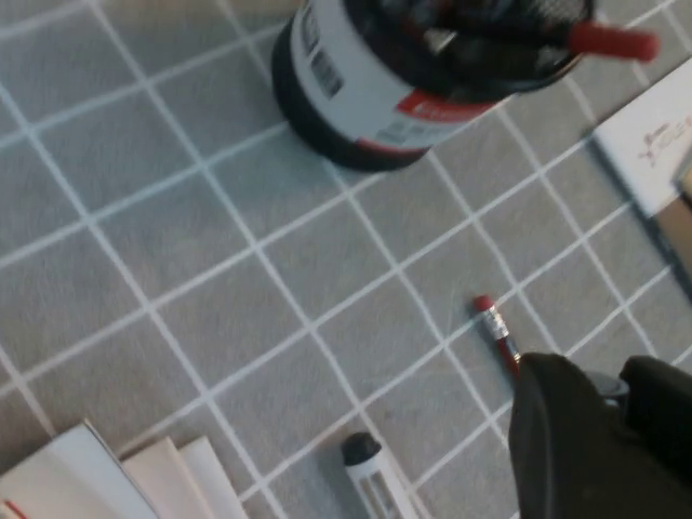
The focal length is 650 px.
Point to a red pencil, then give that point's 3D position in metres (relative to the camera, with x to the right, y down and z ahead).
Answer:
(497, 330), at (0.068, 0.027, 0.282)

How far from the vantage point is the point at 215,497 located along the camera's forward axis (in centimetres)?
23.1

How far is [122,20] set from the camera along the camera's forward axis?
0.254m

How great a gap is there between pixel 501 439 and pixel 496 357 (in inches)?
1.36

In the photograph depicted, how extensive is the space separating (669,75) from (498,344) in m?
0.185

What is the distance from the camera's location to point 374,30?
196mm

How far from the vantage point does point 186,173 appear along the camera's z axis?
0.251m

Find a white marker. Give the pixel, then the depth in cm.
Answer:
(373, 476), 24.1 cm

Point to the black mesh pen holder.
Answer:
(411,76)

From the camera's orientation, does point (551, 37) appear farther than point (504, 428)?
No

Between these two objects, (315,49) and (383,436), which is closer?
(315,49)

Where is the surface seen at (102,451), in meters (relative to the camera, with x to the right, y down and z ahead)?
(-0.075, 0.058, 0.207)

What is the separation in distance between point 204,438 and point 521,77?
160 mm

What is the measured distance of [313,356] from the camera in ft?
0.838

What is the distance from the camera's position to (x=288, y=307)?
0.255 m

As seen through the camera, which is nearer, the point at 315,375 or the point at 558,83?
the point at 315,375

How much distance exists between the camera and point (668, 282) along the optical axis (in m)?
0.329

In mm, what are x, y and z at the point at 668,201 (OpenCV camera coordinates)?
(166, -34, 333)

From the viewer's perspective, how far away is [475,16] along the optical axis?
186 mm

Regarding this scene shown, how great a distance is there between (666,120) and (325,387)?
9.12 inches
